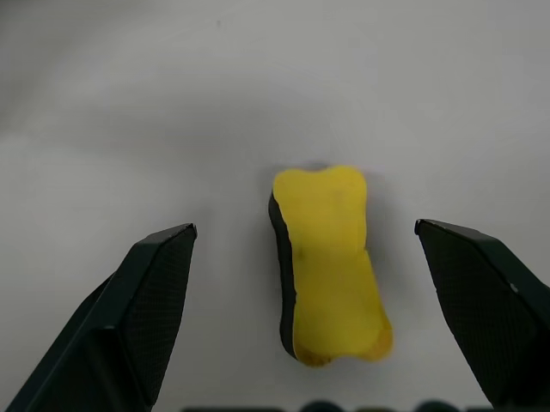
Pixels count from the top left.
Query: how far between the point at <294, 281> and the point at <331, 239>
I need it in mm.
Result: 20
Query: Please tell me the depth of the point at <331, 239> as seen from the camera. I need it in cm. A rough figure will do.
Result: 12
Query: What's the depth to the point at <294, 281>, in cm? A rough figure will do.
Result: 11
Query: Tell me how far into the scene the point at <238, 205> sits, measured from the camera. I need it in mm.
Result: 138
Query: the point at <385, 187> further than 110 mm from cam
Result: yes
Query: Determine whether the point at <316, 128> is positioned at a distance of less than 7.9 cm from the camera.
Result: no
